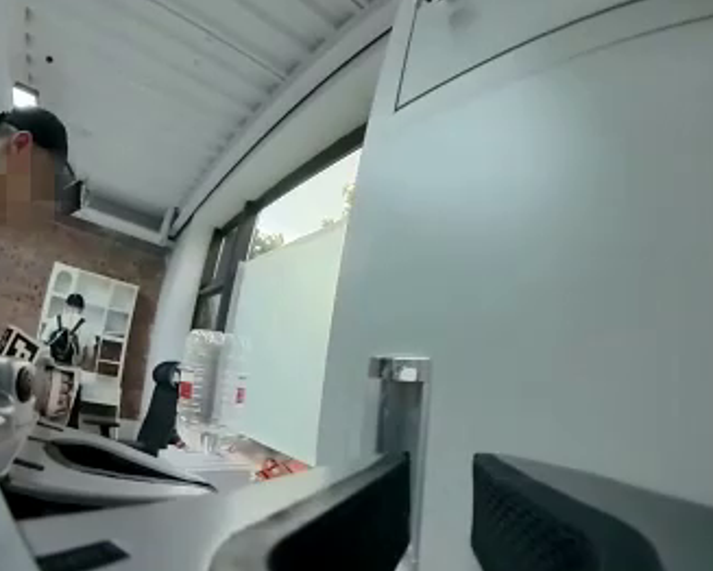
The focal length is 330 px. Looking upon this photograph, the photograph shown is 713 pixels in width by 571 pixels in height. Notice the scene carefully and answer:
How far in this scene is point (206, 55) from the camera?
174.7 cm

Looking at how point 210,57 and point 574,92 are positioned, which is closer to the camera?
point 574,92

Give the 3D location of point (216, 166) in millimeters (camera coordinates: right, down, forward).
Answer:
(-1172, -955, 2666)

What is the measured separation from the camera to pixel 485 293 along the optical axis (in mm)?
127

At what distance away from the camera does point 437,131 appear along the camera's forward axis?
0.180 meters

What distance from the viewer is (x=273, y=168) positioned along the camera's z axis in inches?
94.27

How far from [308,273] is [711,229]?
1878 mm

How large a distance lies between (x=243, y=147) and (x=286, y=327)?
1350mm

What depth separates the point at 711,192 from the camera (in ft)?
0.210

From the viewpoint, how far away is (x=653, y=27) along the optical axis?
86 mm

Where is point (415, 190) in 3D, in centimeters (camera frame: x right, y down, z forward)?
(3.2, -5.4, 18.0)

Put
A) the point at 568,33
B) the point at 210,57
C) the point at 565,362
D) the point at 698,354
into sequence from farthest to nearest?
the point at 210,57
the point at 568,33
the point at 565,362
the point at 698,354

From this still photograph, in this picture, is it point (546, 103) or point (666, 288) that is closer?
point (666, 288)

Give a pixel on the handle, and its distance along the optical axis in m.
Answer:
[413, 412], 0.140 m

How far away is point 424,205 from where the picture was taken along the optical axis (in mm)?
170

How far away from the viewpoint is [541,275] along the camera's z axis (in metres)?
0.109

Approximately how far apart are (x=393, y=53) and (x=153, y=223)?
4.394 meters

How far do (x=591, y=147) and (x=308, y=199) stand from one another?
7.274 ft
